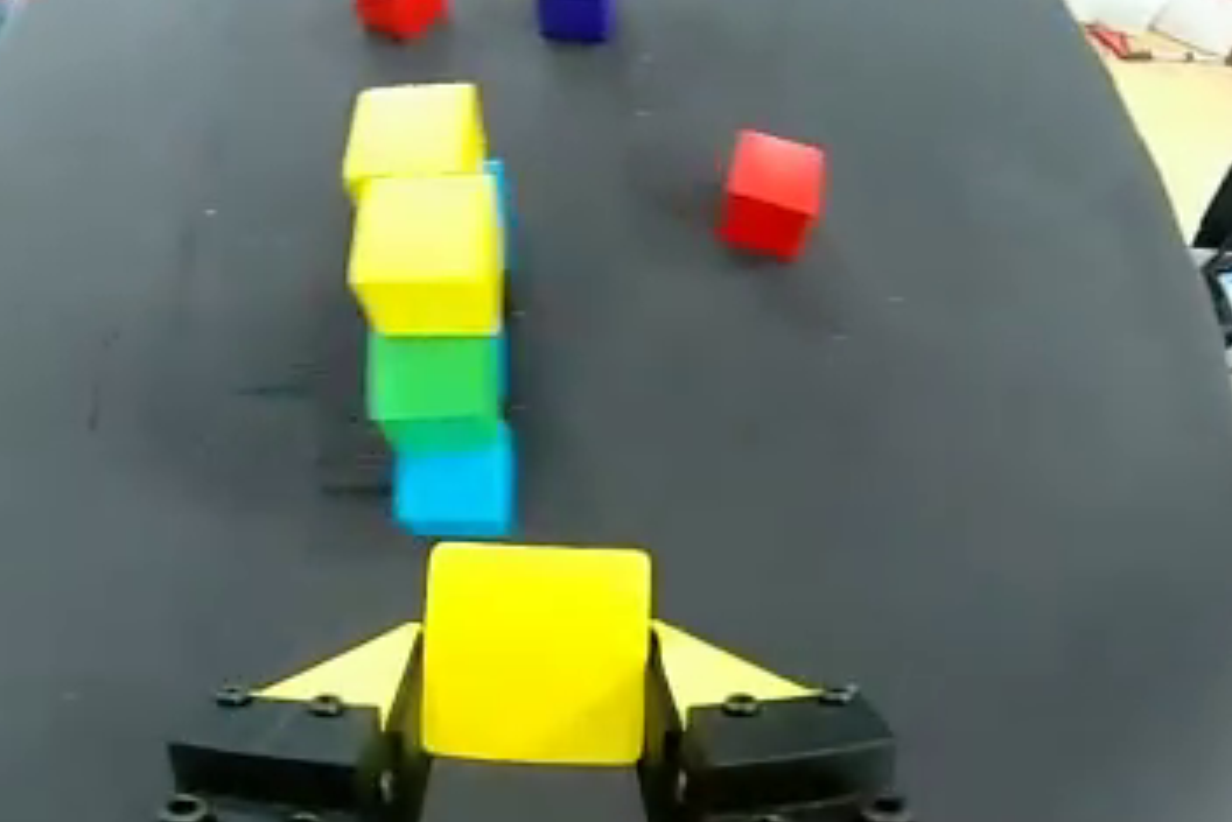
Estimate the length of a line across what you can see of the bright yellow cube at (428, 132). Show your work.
True size ≈ 3.5 cm
Edge pixels: (349, 145), (480, 124)
Size in pixels = sqrt((480 - 349)^2 + (145 - 124)^2) = 133 px
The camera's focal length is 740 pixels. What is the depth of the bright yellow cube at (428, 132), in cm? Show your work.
Depth = focal length * true size / size in pixels = 740 * 3.5 / 133 = 19.5 cm
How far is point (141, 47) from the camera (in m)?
0.340
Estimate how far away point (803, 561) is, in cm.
22.1
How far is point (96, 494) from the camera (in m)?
0.242
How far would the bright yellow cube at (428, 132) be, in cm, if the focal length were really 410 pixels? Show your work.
Depth = focal length * true size / size in pixels = 410 * 3.5 / 133 = 10.8 cm
